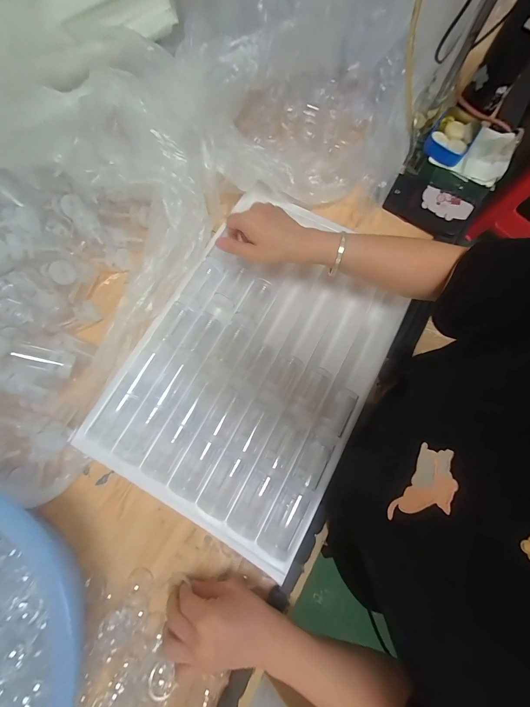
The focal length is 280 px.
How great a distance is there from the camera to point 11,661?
26.9 cm

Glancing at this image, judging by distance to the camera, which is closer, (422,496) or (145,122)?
(422,496)

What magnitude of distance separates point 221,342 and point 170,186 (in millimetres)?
223

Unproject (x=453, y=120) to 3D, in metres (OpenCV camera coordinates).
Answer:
(0.338, -0.418, 0.508)

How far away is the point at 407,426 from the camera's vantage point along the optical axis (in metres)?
0.375

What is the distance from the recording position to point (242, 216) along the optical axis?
0.367 metres

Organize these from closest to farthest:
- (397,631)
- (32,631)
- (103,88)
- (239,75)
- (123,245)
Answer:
(397,631) < (32,631) < (103,88) < (239,75) < (123,245)

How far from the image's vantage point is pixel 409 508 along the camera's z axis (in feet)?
0.749

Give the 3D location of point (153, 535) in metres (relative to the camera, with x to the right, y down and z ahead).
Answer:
(-0.148, 0.241, 0.375)

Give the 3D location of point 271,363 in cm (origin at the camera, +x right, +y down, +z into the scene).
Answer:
(0.9, 1.5, 40.4)

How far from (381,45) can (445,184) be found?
30.2 centimetres

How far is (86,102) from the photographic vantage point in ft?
1.110

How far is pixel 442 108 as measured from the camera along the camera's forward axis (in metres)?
0.494

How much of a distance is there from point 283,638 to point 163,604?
0.519 feet

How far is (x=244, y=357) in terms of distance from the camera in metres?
0.407

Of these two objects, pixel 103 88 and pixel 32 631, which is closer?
pixel 32 631

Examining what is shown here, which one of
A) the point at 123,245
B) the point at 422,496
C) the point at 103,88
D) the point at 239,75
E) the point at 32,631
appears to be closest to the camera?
the point at 422,496

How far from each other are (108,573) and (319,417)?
33.5cm

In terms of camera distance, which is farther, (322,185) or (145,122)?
(322,185)

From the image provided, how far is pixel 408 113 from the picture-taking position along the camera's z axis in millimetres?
465

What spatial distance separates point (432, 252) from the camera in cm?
35.8

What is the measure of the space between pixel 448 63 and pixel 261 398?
58.1 cm

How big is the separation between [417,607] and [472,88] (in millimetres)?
851
